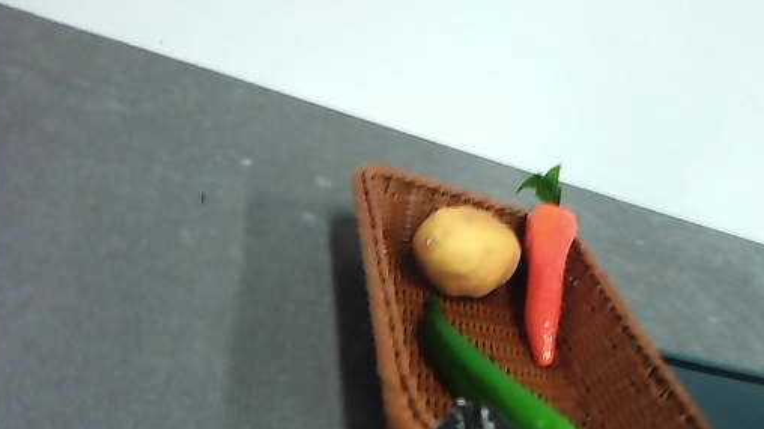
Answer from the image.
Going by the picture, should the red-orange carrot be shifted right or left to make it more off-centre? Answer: Right
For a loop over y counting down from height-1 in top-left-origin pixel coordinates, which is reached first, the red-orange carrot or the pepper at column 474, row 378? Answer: The pepper
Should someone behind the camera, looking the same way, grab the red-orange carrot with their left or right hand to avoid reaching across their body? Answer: Right
